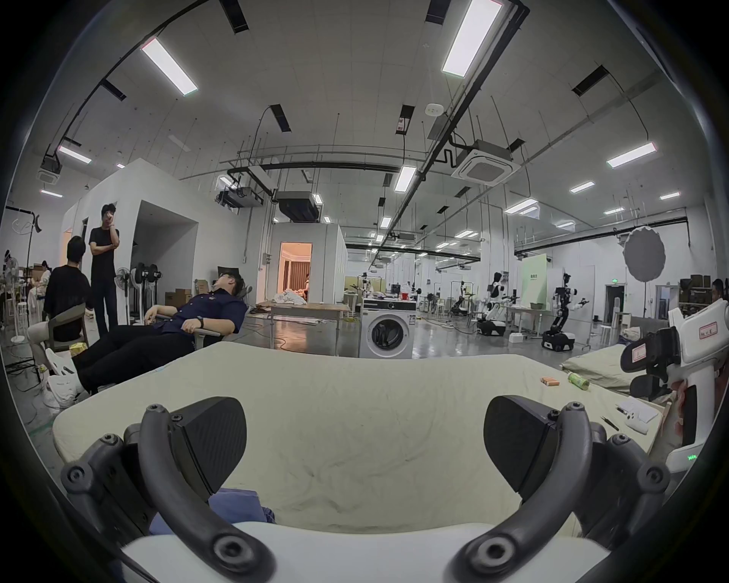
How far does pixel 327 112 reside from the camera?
4.197m

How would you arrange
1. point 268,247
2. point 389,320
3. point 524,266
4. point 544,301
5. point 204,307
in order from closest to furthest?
point 204,307 < point 389,320 < point 544,301 < point 524,266 < point 268,247

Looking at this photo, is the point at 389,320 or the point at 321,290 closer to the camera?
the point at 389,320

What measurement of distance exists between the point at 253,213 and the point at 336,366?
7013 millimetres

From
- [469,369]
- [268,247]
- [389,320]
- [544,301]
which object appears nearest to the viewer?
[469,369]

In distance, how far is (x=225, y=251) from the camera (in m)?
5.523

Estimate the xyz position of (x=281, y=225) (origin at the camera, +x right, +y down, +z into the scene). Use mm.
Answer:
(-2932, -2348, 7023)

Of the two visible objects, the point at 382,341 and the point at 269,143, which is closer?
the point at 382,341

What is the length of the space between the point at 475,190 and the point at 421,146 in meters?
3.439

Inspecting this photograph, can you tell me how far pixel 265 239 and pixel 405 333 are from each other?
6.162 metres

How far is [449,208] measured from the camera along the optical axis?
8.692 m

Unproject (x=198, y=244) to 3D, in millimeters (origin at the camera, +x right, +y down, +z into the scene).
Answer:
(-4254, -1210, 4335)

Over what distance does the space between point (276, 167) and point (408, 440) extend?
5614mm

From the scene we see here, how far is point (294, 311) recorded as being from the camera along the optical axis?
2194mm

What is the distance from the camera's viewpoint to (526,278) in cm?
491.4

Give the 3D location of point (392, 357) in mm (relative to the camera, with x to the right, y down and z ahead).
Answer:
(296, 719, 2274)

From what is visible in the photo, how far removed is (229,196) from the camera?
16.956 feet

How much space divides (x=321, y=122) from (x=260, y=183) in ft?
7.707

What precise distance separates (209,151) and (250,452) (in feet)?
28.447

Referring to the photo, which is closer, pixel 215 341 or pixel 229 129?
pixel 215 341

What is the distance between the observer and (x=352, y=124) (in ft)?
15.331

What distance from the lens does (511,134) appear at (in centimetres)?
384.8

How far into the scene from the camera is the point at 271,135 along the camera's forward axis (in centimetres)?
496.2
